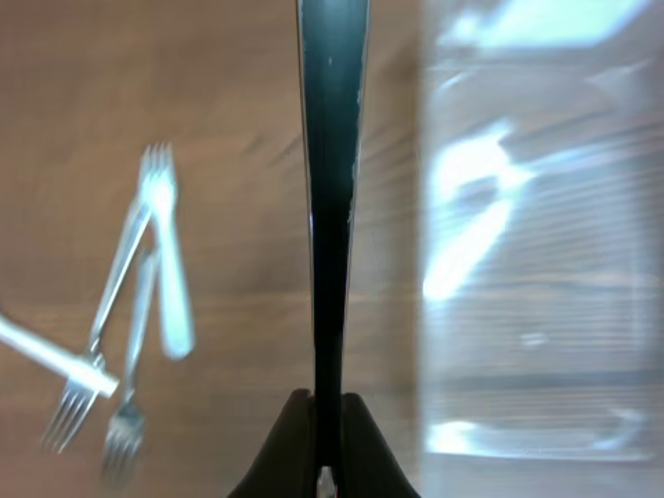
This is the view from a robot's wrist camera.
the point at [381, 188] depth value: 0.337 metres
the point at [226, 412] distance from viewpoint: 0.334 metres
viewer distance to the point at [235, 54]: 0.348 metres
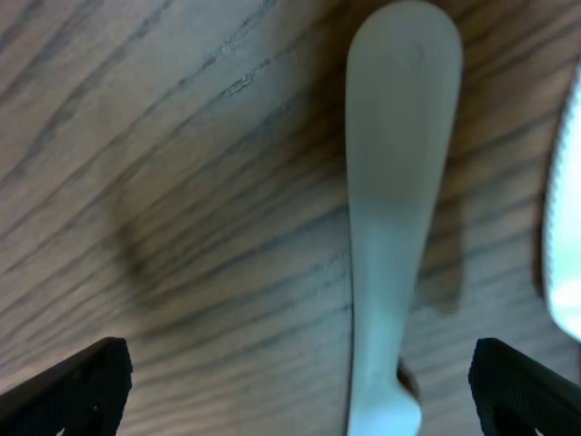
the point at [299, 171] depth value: 0.092 metres
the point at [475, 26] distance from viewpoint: 0.075 metres
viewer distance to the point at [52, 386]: 0.068 metres
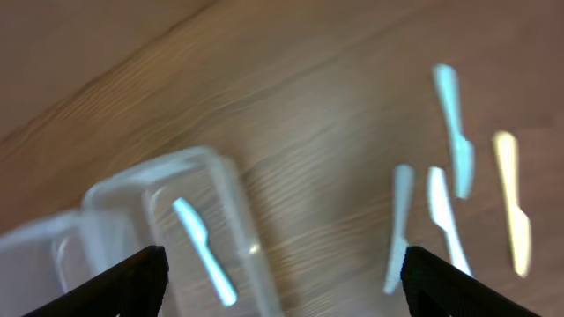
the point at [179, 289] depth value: 0.440 metres
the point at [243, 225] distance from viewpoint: 0.424 metres
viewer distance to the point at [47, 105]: 0.485 metres
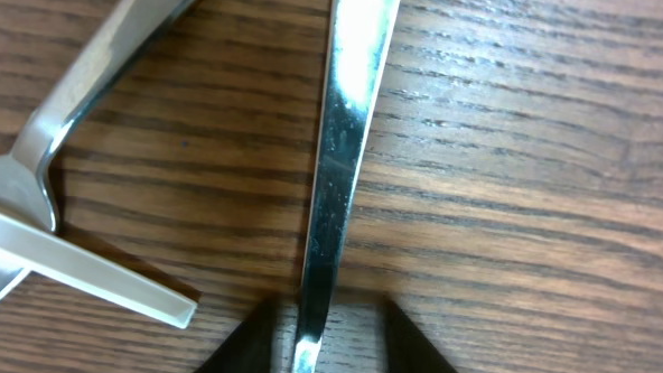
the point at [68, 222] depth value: 0.090 metres
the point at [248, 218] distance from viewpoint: 0.089 metres
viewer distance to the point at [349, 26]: 0.076 metres
